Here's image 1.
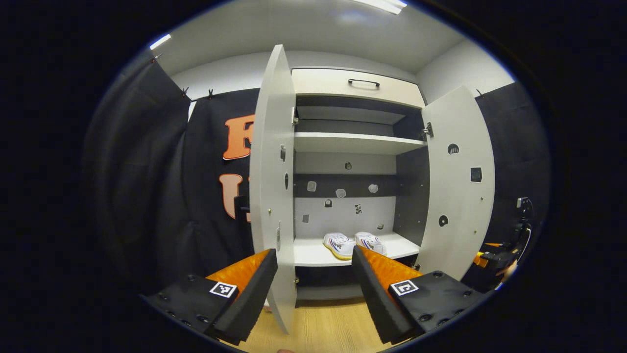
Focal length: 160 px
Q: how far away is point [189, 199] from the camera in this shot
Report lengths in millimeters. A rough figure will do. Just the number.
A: 636
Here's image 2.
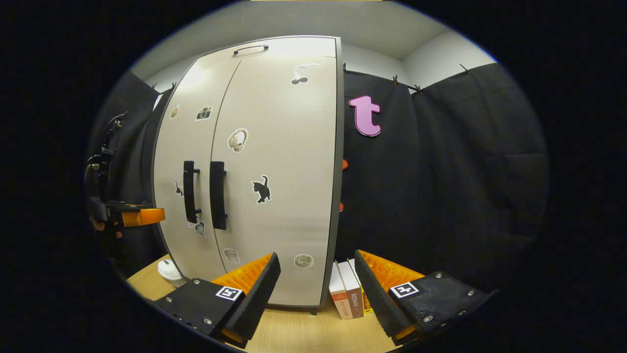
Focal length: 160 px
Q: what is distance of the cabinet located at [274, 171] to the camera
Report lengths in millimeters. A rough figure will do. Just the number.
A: 351
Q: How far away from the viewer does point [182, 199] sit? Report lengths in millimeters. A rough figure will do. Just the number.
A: 323
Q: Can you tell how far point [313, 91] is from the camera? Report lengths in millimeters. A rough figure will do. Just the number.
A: 354
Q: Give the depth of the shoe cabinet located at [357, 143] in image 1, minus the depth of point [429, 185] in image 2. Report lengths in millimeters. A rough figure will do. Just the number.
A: -346
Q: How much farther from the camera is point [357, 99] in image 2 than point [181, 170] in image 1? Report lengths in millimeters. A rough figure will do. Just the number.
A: 313
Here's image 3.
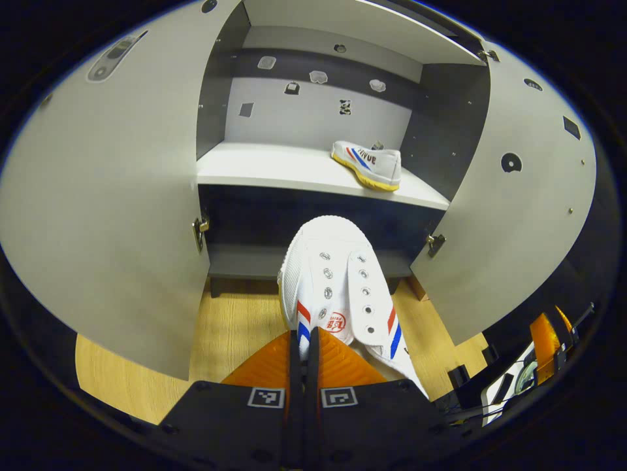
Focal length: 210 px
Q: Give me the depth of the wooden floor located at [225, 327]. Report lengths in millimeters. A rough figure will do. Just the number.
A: 264
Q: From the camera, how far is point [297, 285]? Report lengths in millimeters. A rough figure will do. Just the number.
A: 150
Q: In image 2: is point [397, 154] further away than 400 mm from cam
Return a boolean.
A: True
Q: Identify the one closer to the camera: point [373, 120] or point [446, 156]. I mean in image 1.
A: point [446, 156]
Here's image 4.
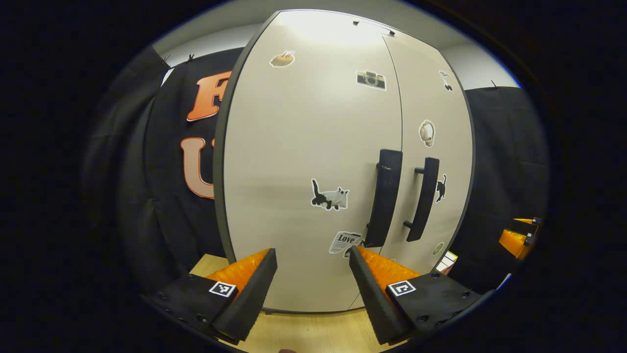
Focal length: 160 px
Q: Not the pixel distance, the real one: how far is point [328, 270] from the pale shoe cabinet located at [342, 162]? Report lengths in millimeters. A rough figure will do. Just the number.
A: 219
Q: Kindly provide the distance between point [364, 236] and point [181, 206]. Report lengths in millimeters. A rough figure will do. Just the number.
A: 875
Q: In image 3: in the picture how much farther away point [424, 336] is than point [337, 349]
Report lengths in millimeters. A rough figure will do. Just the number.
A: 201
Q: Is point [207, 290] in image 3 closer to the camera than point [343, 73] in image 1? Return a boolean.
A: True
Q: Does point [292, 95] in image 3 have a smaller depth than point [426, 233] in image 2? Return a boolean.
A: True
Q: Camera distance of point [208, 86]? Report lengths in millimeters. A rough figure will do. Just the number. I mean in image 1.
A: 779
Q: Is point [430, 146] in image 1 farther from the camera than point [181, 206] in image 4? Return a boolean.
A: False
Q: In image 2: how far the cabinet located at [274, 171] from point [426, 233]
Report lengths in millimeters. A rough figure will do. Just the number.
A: 1098
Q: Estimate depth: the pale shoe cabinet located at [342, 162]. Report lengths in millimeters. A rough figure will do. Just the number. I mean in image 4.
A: 207
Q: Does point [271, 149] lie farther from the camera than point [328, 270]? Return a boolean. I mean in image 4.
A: False
